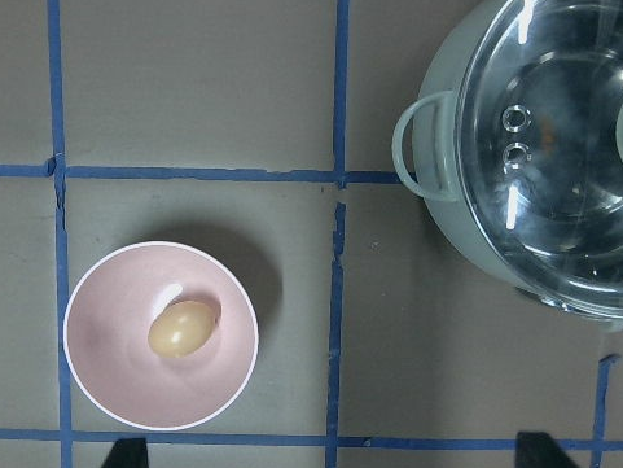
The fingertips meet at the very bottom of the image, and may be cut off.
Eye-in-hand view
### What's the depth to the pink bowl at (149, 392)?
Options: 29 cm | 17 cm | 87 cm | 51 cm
51 cm

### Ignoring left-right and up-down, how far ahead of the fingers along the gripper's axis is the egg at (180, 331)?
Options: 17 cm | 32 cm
32 cm

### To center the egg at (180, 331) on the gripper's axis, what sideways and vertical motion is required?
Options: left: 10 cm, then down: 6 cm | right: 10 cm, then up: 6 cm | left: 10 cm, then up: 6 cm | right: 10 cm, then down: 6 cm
left: 10 cm, then down: 6 cm

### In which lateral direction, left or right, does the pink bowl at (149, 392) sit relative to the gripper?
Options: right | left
left

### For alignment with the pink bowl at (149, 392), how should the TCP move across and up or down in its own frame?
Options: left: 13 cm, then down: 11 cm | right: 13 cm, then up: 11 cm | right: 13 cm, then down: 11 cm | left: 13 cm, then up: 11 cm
left: 13 cm, then down: 11 cm

